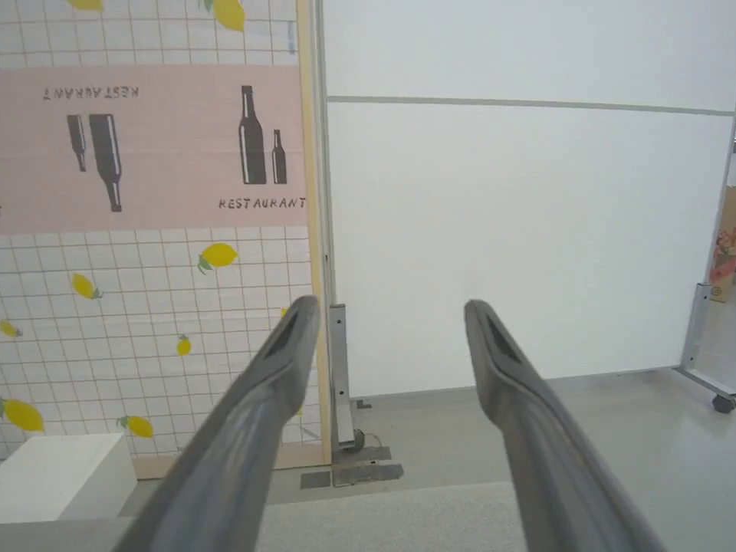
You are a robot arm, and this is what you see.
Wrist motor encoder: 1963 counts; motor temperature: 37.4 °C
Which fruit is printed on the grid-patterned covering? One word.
Lemons
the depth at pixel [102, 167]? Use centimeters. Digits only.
73.9
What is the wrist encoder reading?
The wrist encoder reads 1963 counts.
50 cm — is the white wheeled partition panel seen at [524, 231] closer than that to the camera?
No.
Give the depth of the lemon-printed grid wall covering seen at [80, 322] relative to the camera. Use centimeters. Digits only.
81.4
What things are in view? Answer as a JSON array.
["lemon-print wall covering", "white wheeled partition", "white box-like object", "gripper fingers", "floor", "cardboard box"]
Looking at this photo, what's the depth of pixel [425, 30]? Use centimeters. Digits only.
88.0
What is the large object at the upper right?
It is a white partition panel on a wheeled metal frame.
